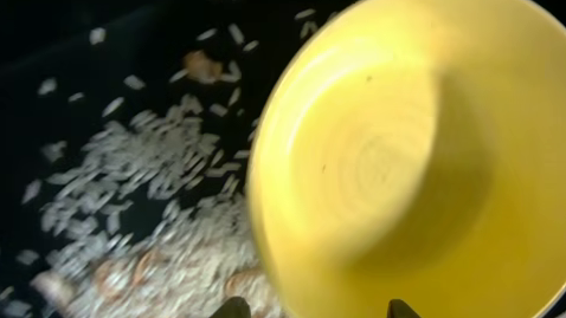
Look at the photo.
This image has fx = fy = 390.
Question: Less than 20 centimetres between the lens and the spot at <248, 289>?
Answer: Yes.

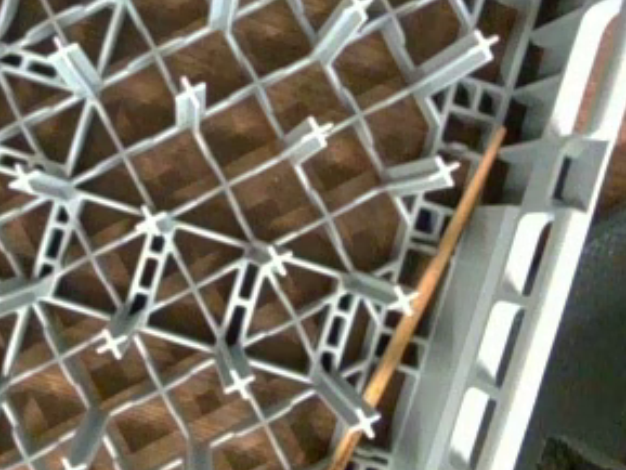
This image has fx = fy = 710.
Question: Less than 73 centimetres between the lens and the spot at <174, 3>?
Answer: Yes.

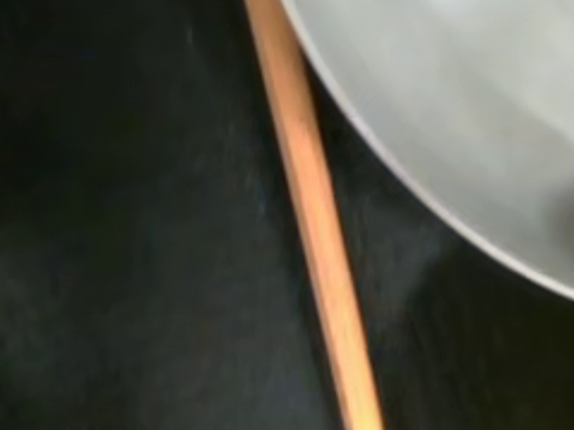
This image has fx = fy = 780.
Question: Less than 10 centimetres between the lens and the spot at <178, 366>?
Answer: No.

